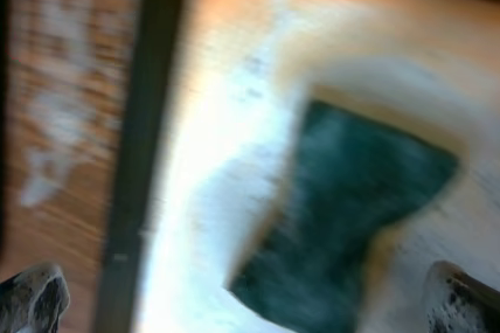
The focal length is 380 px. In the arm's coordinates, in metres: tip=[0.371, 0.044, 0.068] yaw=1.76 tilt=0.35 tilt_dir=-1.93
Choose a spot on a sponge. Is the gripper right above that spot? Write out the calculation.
Sponge: pixel (351, 222)
Where the gripper would land: (287, 197)
Gap right in the image ≈ 0.024 m
Gap up in the image ≈ -0.006 m
Image right, in the arm's axes = (cos(yaw), sin(yaw)) = (cos(1.76), sin(1.76)) = (-0.188, 0.982)
Image up, in the arm's axes = (-sin(yaw), cos(yaw)) = (-0.982, -0.188)
Move = gap right × image right + gap up × image up = 0.024 × (-0.188, 0.982) + (-0.006) × (-0.982, -0.188) = (0.001, 0.025) m
New position = tip + move = (0.371, 0.044) + (0.001, 0.025) = (0.372, 0.069) m
Distance to move = √(0.001² + 0.025²) = 0.025 m
Lined up (within 0.02 m)? 0.025 ≥ 0.02, so no
